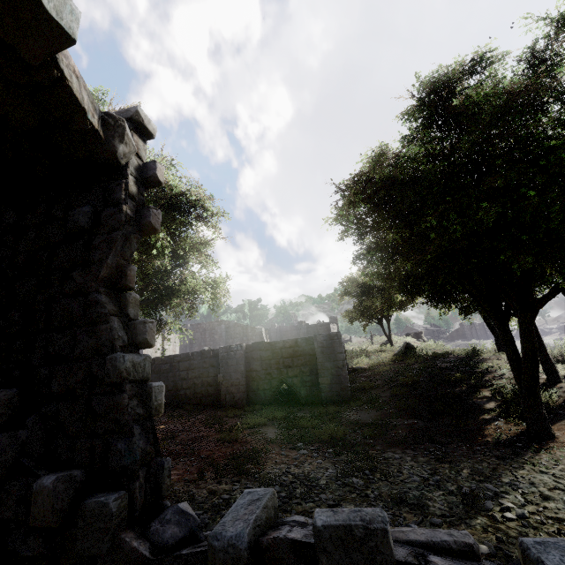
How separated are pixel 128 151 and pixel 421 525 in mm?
7189

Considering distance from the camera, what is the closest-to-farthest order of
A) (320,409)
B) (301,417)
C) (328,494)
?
1. (328,494)
2. (301,417)
3. (320,409)

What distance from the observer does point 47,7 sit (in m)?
2.39

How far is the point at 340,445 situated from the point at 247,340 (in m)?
28.4

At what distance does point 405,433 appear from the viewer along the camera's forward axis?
834 centimetres

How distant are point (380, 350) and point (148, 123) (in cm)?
2710

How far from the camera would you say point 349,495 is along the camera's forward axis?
5.37m

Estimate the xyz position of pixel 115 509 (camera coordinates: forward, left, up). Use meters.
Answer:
(2.54, 1.51, -2.05)

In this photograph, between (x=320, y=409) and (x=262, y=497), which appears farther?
(x=320, y=409)

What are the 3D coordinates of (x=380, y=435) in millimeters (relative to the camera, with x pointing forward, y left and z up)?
(8438, -2914, -4575)

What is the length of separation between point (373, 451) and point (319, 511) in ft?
20.5

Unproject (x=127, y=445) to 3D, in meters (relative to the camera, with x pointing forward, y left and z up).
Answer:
(2.93, 1.61, -1.69)

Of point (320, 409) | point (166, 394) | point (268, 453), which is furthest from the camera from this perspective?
point (166, 394)

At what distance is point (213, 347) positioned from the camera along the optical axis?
36156 millimetres

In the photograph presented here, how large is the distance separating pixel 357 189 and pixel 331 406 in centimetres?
925

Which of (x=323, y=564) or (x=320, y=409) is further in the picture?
(x=320, y=409)

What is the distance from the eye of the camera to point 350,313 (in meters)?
33.4

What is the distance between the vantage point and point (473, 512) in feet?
15.4

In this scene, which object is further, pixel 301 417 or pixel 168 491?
pixel 301 417

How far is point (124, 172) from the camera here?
410 centimetres

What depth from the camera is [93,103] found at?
352 centimetres

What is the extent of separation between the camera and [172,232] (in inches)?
447

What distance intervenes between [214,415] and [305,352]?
5.00 meters
